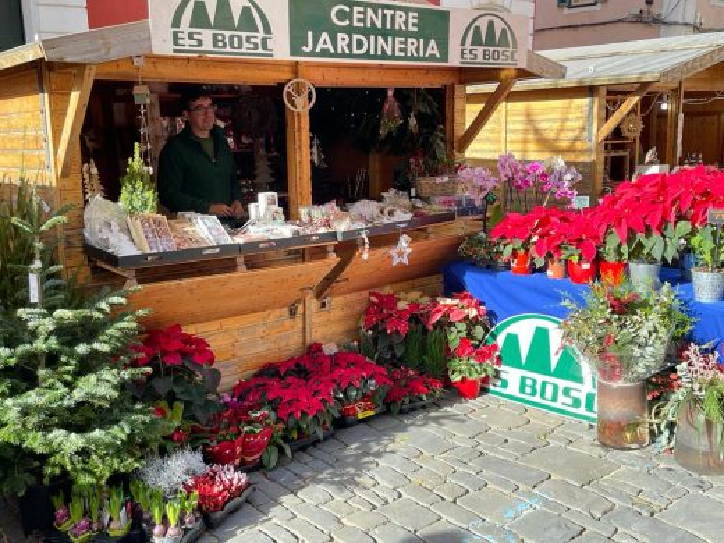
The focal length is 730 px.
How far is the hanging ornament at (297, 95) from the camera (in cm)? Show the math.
Edge pixels: (299, 78), (299, 112)
Actual size ≈ 27.4 cm
Size in pixels = 112 - 78 = 34 px
Distance from the camera = focal length · actual size / size in pixels = 730 · 27.4 / 34 = 588.3 cm
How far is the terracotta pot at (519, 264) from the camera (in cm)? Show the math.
Edge pixels: (520, 250), (520, 274)
Actual size ≈ 20.1 cm
Size in pixels = 274 - 250 = 24 px
Distance from the camera = focal length · actual size / size in pixels = 730 · 20.1 / 24 = 611.4 cm
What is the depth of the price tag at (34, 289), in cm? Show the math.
Edge pixels: (34, 272), (35, 303)
Actual size ≈ 17.5 cm
Size in pixels = √((35 - 34)² + (303 - 272)²) = 31 px
Distance from the camera = focal length · actual size / size in pixels = 730 · 17.5 / 31 = 412.1 cm
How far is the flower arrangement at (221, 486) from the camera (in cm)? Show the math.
Edge pixels: (199, 506), (245, 472)
Actual size ≈ 34.1 cm
Size in pixels = √((245 - 199)² + (506 - 472)²) = 57 px
Distance from the camera = focal length · actual size / size in pixels = 730 · 34.1 / 57 = 436.7 cm
